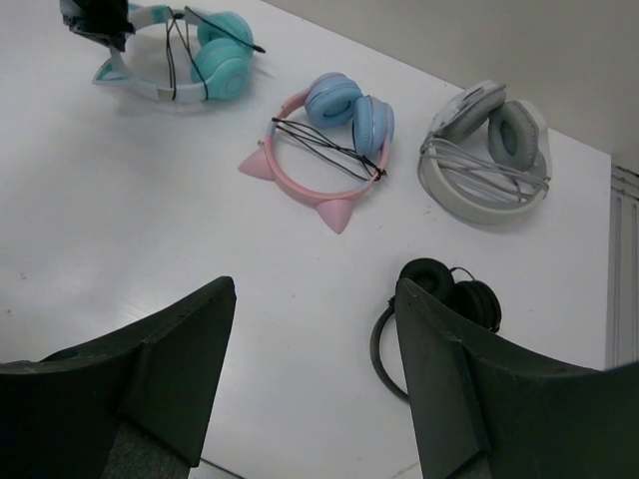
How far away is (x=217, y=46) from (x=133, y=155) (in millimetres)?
197

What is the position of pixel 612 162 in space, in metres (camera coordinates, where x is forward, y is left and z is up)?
(0.723, -0.531, 0.139)

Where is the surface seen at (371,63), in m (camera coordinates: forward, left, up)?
(0.706, -0.079, 0.314)

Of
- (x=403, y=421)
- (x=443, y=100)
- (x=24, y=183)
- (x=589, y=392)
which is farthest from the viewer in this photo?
(x=443, y=100)

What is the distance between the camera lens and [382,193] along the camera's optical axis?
581mm

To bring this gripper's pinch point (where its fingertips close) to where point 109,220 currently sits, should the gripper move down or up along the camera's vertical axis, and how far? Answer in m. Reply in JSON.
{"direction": "up", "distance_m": 0.040}

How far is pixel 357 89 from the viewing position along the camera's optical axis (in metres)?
0.573

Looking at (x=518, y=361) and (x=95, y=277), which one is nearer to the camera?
(x=518, y=361)

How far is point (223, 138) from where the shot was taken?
573 mm

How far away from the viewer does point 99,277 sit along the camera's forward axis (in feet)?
1.485

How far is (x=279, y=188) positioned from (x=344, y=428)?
1.042ft

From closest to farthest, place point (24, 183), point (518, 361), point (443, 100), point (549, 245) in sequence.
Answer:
point (518, 361), point (24, 183), point (549, 245), point (443, 100)

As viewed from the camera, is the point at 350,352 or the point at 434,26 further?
the point at 434,26

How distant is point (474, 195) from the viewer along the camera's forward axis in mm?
592

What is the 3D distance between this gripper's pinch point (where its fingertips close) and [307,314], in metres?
0.339

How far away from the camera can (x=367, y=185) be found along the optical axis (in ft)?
1.776

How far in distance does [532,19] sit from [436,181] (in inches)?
11.44

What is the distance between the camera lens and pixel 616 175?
715 millimetres

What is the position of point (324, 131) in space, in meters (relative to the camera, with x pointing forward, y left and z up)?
(0.609, 0.005, 0.164)

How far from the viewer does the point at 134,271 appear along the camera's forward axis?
464mm

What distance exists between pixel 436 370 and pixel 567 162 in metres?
0.734

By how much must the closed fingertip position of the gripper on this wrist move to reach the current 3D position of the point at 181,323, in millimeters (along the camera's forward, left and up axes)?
(-52, 31, -2)

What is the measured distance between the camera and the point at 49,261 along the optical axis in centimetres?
45.1

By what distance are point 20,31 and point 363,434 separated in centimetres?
75.1

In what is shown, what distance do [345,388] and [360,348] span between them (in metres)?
0.050

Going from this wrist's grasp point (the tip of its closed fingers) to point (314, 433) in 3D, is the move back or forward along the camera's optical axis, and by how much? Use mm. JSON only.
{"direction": "forward", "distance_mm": 272}

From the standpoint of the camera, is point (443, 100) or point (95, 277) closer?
point (95, 277)
